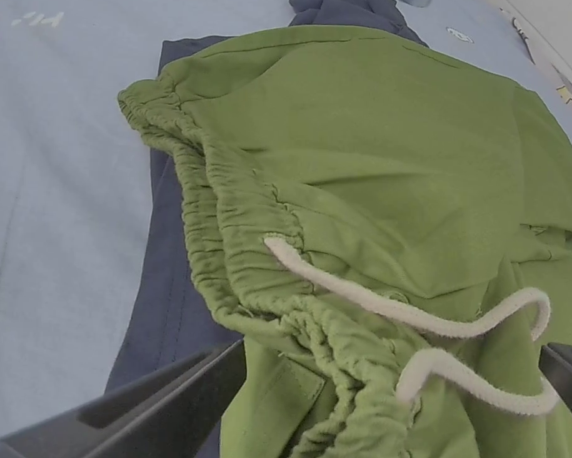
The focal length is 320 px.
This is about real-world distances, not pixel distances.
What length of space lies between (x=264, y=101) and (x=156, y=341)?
13.8cm

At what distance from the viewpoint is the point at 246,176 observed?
0.467ft

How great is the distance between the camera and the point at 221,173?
137 mm

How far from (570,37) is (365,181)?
2.012ft

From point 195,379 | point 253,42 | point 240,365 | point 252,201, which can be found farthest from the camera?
point 253,42

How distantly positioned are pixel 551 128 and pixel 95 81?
404 mm

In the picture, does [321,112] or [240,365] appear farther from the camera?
[321,112]

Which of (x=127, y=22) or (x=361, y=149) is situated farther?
(x=127, y=22)

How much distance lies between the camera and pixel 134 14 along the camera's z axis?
0.861 feet

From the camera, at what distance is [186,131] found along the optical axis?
15.1 cm

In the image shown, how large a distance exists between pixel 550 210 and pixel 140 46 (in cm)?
36.0

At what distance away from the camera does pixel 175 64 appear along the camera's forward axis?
184 millimetres

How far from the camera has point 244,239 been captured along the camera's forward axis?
0.393 ft

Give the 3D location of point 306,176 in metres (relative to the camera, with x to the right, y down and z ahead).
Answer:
(0.010, -0.026, 0.158)

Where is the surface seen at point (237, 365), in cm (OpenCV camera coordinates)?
(-1.6, 4.1, 9.9)

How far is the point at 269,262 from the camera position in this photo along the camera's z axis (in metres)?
0.117

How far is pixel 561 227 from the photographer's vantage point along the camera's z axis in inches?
7.58

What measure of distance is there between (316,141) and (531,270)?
0.563ft

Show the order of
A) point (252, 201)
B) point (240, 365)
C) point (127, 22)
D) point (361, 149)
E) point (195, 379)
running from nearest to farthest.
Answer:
point (195, 379) → point (240, 365) → point (252, 201) → point (361, 149) → point (127, 22)

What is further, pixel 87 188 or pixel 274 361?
pixel 87 188

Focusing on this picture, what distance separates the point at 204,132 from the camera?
152mm

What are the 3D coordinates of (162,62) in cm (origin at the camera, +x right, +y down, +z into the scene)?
(-9.8, -11.8, 22.5)

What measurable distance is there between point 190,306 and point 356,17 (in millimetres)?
282
